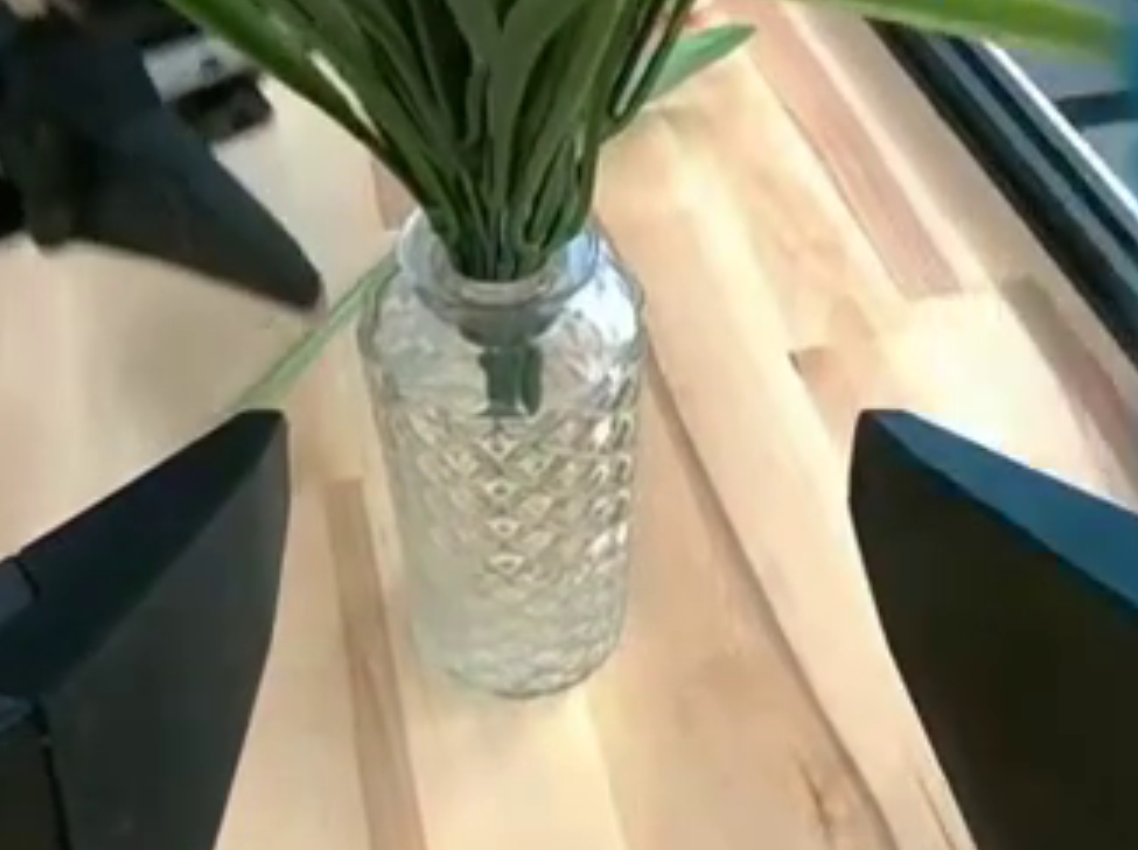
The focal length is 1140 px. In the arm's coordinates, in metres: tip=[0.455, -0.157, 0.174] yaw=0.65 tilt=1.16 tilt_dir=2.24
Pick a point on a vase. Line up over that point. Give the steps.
Vase: pixel (505, 480)
Going straight down, the gripper lands: below the picture
Gap right in the picture ≈ -0.013 m
Gap up in the picture ≈ 0.061 m
Picture right, in the arm's axes = (cos(yaw), sin(yaw)) = (cos(0.65), sin(0.65)) = (0.796, 0.605)
Picture up, in the arm's axes = (-sin(yaw), cos(yaw)) = (-0.605, 0.796)
Move = gap right * picture right + gap up * picture up = -0.013 * (0.796, 0.605) + 0.061 * (-0.605, 0.796) = (-0.047, 0.041) m
New position = tip + move = (0.455, -0.157) + (-0.047, 0.041) = (0.408, -0.116) m
Distance to move = sqrt((-0.047)^2 + 0.041^2) = 0.062 m
Lined up already (within 0.02 m)? 0.062 >= 0.02, so no
